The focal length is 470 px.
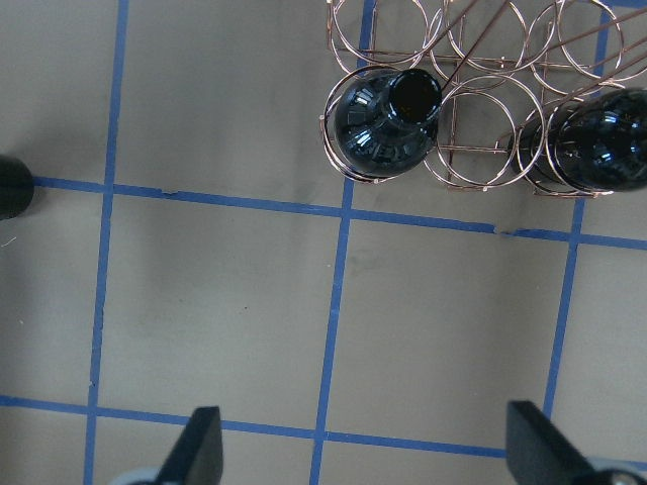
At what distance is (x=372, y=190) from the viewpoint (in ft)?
1.57

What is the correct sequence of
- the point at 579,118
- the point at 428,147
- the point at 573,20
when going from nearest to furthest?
the point at 428,147 < the point at 579,118 < the point at 573,20

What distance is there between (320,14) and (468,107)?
0.17 meters

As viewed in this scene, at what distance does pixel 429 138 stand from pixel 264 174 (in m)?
0.21

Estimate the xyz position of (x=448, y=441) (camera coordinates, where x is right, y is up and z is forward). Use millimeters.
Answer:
(127, -216, 500)

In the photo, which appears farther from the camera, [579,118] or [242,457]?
[242,457]

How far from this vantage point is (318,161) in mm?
476

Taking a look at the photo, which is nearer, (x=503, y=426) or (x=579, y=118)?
(x=579, y=118)

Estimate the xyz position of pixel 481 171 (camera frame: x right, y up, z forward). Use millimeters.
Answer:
(155, 70, 476)

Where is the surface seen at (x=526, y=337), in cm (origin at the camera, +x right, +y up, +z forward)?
(20.6, -10.3, 49.0)

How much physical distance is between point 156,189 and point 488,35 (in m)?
0.37

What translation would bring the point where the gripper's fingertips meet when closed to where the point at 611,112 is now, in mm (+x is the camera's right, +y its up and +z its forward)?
(179, 146, 154)

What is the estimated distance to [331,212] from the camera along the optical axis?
1.576 feet

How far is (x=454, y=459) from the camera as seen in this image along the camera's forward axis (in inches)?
19.75

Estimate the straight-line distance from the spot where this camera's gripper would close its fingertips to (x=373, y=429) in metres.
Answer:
0.37

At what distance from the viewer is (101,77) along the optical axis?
470mm

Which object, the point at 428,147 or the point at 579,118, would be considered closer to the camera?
the point at 428,147

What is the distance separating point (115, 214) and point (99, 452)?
0.26 m

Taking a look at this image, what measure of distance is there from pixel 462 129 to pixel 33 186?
442 mm

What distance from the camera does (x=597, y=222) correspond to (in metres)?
0.48

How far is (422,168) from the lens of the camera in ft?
1.56

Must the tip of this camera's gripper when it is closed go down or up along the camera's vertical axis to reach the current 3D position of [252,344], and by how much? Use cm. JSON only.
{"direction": "down", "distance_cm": 5.0}

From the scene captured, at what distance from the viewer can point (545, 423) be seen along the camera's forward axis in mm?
127

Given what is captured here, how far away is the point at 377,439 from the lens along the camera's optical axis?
50.1 centimetres

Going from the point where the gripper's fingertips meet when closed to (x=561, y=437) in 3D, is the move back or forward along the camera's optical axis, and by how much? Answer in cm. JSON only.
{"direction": "back", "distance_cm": 3.8}

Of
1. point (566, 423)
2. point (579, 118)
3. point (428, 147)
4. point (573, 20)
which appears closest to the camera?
point (428, 147)

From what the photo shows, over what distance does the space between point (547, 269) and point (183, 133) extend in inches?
15.71
